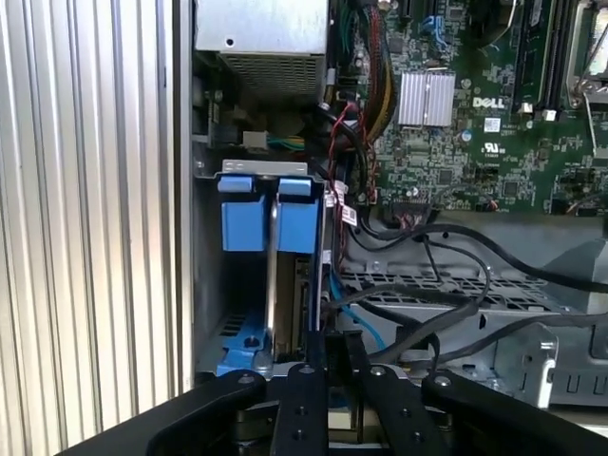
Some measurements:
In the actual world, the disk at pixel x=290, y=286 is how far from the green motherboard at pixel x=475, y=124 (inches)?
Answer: 8.9 in
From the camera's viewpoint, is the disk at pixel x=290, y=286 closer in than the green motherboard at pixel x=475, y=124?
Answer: Yes
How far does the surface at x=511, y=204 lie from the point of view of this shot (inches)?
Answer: 13.0 in
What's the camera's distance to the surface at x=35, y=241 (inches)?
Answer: 14.2 in
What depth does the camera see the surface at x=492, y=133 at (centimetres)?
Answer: 32.0 cm
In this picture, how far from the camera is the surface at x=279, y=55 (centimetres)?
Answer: 18.0 cm
